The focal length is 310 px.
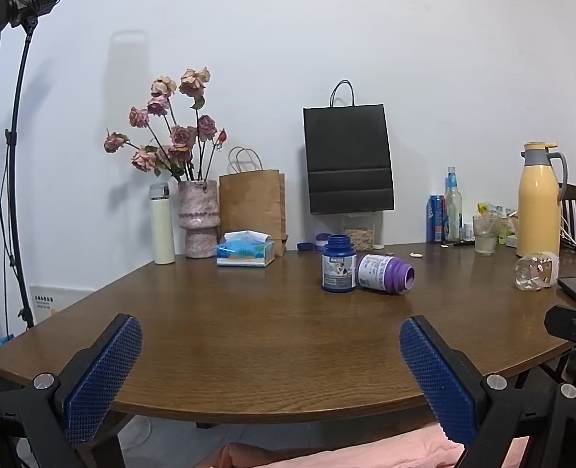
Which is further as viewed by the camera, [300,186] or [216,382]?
[300,186]

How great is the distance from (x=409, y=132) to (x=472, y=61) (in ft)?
1.614

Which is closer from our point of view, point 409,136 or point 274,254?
point 274,254

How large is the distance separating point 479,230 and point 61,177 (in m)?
1.474

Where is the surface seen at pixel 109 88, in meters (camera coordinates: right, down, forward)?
(-0.671, -0.557, 0.926)

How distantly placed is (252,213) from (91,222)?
25.00 inches

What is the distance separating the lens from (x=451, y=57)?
3.099 ft

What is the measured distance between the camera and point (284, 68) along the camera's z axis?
94.2cm

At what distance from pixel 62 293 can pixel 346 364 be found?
123.0 cm

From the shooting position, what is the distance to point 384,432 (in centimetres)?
27.1

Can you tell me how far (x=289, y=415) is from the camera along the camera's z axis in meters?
0.223

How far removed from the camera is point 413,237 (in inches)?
40.35

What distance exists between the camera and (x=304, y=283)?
0.607 m

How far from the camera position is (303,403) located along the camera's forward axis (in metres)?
0.235

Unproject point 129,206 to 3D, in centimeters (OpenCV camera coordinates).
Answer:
(-56.2, -9.6, 98.4)

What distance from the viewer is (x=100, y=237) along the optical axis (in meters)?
0.993

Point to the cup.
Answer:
[536, 270]

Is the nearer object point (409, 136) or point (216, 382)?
point (216, 382)
